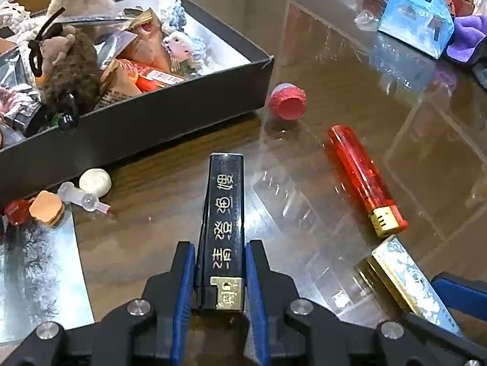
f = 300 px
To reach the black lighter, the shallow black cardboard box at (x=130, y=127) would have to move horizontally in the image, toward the right.
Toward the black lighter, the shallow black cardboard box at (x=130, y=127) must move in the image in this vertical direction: down.
